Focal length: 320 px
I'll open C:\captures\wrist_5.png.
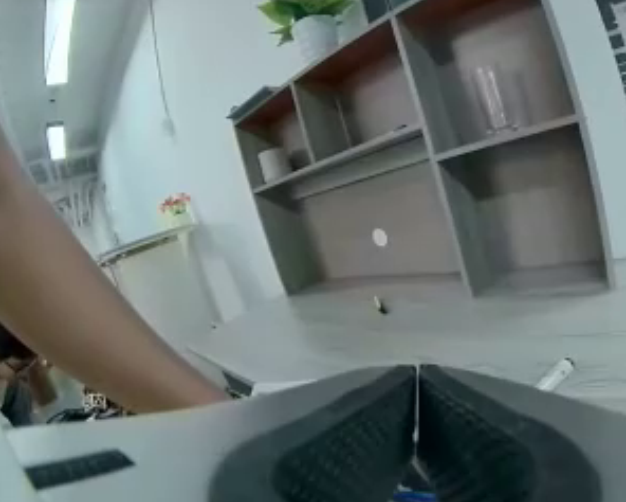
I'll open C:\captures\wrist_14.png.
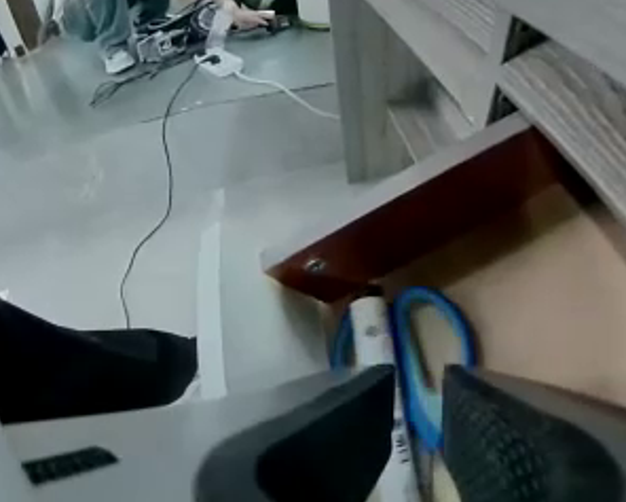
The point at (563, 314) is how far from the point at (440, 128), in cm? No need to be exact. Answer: 64 cm
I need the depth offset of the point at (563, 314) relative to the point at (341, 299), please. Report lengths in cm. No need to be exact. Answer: -8 cm
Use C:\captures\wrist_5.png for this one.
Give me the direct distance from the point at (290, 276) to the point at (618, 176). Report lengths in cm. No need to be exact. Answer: 91 cm
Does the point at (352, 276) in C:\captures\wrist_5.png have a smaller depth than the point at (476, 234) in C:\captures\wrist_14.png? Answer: no
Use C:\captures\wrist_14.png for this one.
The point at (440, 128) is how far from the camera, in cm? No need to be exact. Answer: 65 cm
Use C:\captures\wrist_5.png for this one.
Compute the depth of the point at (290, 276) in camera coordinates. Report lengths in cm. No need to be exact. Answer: 104 cm
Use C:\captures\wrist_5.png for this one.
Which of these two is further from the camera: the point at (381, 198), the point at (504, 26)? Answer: the point at (381, 198)
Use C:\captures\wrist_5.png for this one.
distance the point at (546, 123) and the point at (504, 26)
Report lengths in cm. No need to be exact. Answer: 25 cm
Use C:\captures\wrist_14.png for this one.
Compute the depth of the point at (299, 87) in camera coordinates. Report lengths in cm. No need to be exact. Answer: 85 cm
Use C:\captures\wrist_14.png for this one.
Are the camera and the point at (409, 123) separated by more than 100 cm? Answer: no
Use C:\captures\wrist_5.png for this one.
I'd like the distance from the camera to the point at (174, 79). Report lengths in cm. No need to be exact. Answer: 160 cm
